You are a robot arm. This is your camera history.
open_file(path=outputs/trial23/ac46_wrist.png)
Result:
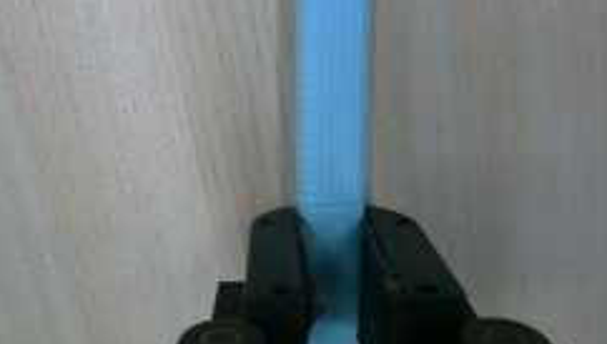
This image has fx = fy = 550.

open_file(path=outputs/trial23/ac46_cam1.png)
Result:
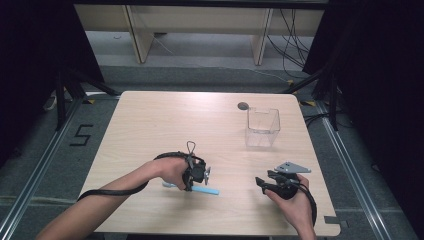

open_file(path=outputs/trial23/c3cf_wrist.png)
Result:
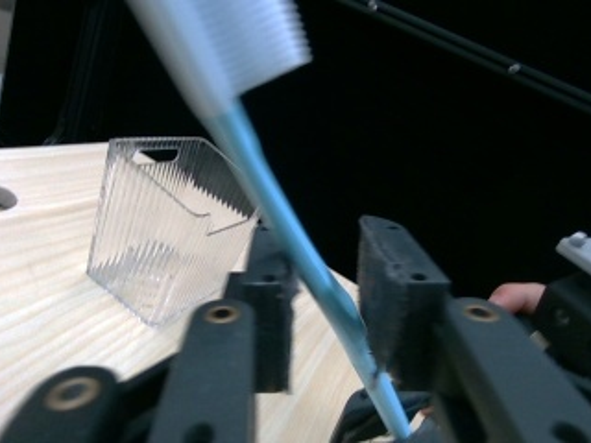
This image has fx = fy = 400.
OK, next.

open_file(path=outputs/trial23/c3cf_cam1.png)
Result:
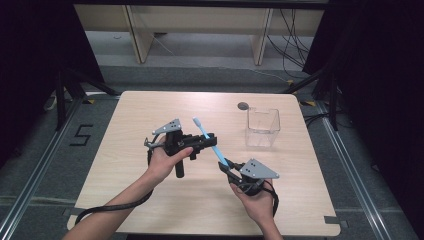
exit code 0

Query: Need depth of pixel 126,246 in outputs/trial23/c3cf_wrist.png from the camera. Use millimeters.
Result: 294mm.
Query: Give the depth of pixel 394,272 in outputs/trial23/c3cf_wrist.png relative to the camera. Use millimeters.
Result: 79mm.
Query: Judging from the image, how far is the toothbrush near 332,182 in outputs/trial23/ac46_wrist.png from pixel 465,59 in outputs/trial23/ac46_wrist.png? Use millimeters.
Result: 37mm.
